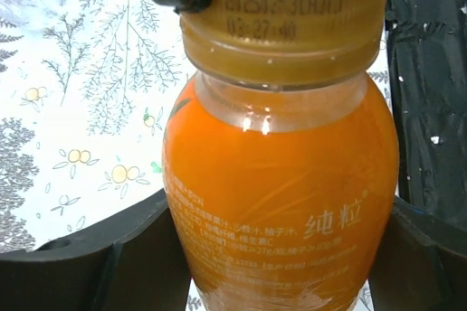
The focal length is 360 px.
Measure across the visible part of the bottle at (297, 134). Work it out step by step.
Actual span ≈ 5.4 cm
Edge pixels: (165, 134), (395, 134)
Span in pixels = 395 - 165 = 230 px
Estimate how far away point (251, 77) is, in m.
0.059
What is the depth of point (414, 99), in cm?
26.7
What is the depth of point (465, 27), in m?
0.279
